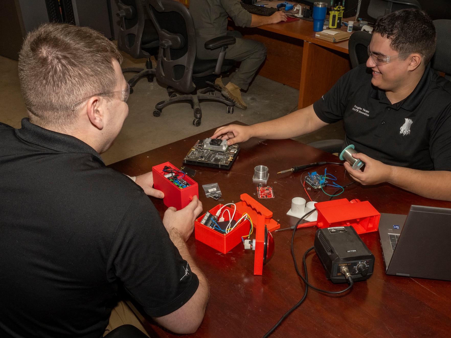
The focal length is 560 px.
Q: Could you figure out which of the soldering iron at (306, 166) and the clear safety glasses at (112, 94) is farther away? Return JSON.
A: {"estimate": "soldering iron"}
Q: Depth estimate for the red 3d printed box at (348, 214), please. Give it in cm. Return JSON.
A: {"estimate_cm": 131.7}
